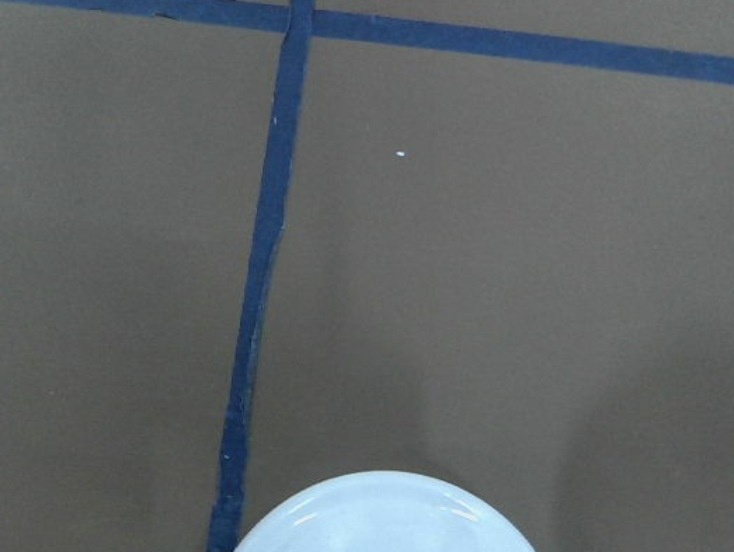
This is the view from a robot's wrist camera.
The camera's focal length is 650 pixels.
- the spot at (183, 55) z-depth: 8.9 inches
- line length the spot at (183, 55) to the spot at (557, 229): 5.5 inches
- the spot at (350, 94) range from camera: 8.8 inches
